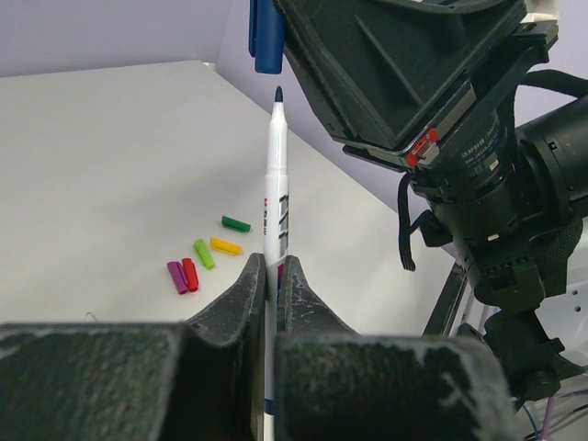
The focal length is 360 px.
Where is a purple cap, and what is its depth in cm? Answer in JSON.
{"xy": [175, 266], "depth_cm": 41.4}
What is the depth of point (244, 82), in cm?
83.0
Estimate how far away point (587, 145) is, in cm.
19.8
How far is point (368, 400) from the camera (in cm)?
3.0
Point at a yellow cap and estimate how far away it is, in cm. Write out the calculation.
Position in the image: (219, 245)
Endpoints: (210, 242), (241, 252)
Apparent size = sqrt((241 - 210)**2 + (252 - 242)**2) = 33 px
Real size ~ 4.1 cm
Distance from the camera = focal length * real size / apparent size = 360 * 4.1 / 33 = 44.7 cm
